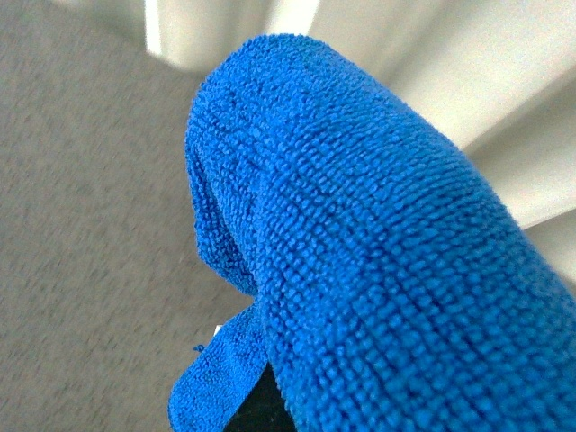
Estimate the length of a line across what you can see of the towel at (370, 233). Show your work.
Real size ≈ 8.2 cm
Endpoints: (195, 233), (522, 233)
Size in the image = 522 - 195 = 327 px
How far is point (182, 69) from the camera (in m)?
0.44
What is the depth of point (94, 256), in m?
0.33
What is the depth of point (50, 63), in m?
0.39
